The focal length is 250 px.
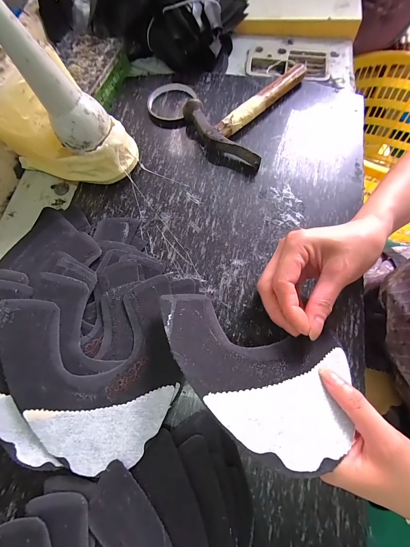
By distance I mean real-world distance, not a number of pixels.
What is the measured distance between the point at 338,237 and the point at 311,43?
50.9 centimetres

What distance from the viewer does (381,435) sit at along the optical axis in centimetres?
16.9

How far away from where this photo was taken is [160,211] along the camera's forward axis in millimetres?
339

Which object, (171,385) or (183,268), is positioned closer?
(171,385)

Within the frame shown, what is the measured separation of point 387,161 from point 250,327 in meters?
1.104

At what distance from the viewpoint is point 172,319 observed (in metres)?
0.237

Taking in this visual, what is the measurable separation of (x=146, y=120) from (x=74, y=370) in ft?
1.245

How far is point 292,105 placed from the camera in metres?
0.396

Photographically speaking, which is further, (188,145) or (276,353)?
(188,145)

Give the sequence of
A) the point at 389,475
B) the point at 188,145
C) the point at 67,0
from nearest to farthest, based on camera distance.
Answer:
the point at 389,475, the point at 188,145, the point at 67,0

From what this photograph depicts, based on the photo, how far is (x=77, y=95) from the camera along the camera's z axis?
282 mm

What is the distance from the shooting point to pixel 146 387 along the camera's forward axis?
25.0 cm

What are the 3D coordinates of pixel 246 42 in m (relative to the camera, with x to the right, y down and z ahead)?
(0.082, -0.460, 0.492)

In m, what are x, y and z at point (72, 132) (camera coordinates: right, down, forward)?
(-0.156, -0.167, 0.291)

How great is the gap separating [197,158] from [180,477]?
15.17 inches

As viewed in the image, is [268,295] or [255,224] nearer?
[268,295]

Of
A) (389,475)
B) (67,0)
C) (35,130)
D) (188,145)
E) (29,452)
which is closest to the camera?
(389,475)

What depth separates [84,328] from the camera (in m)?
0.268

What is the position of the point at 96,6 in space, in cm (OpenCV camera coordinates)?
(-17.8, -43.9, 40.6)

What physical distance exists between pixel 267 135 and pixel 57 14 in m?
0.452

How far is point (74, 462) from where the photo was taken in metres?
0.228

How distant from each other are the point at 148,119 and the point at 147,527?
0.502 m

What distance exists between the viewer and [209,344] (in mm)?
214
